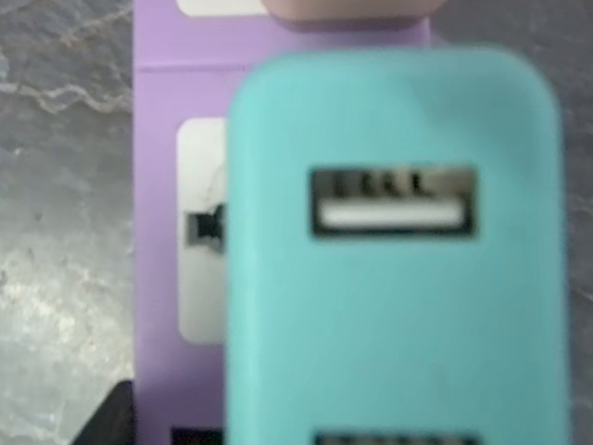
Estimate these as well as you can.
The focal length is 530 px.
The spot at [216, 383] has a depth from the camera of 9 cm.
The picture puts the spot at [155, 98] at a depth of 8 cm.
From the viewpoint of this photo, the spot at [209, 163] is 8 cm away.
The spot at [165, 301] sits 9 cm from the camera.
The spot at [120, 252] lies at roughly 12 cm from the camera.
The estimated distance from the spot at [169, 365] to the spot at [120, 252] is 4 cm.
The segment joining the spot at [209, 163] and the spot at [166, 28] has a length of 2 cm.
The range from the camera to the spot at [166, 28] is 8 cm.
